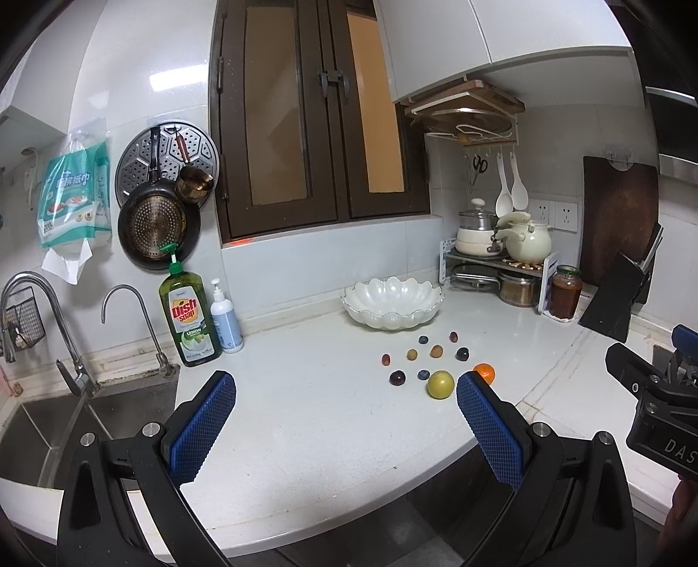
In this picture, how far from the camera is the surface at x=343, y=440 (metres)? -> Somewhere near 0.361 m.
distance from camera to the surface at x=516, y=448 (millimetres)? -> I'd estimate 61 mm.
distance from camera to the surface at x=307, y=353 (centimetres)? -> 61.3 cm.
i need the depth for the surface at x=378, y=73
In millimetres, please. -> The surface at x=378, y=73 sits about 740 mm away.
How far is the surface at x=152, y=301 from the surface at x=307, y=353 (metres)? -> Looks like 0.439 m.
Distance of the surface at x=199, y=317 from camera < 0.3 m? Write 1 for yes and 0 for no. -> 0
